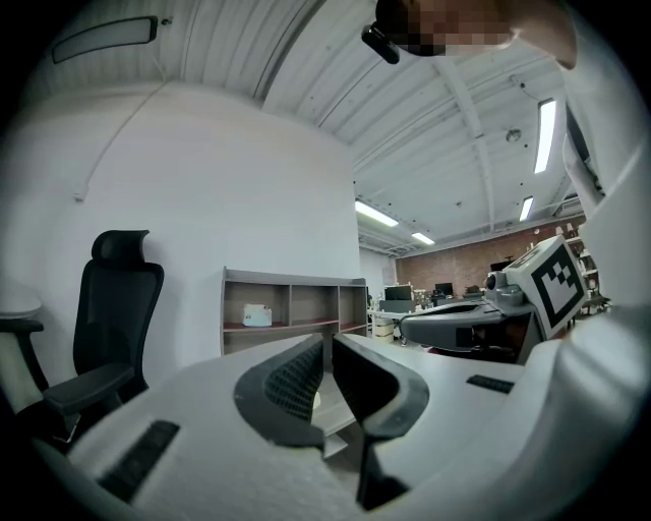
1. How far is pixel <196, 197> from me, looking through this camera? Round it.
61 centimeters
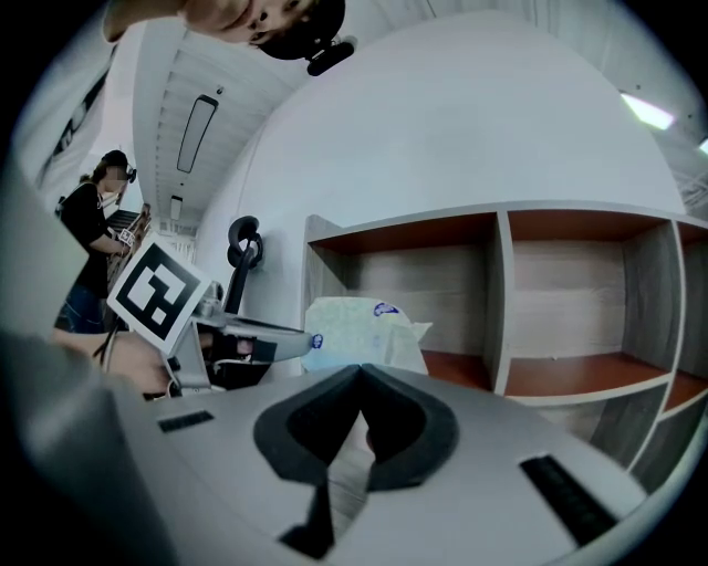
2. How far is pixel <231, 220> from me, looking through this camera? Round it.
102 centimeters
